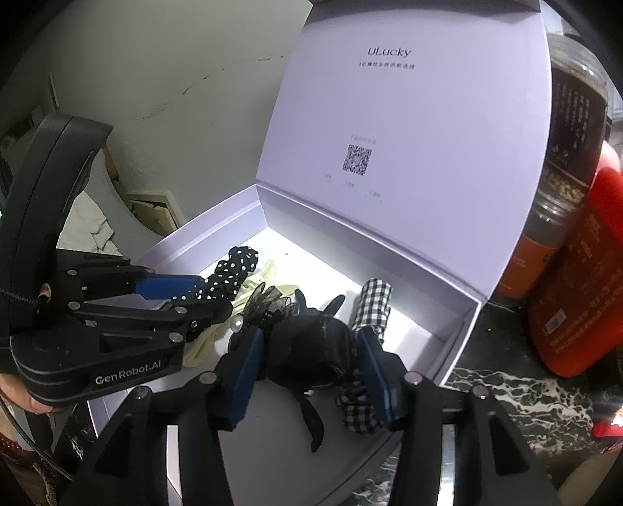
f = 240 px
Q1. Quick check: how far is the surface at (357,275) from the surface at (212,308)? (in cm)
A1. 11.2 cm

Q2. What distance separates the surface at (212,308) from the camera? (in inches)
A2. 5.4 in

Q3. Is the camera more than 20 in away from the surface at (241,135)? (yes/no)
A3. No

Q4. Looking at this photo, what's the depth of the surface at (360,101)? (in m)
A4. 0.134 m

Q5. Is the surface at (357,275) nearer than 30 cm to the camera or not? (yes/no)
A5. Yes

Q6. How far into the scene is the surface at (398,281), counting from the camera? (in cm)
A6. 15.5 cm

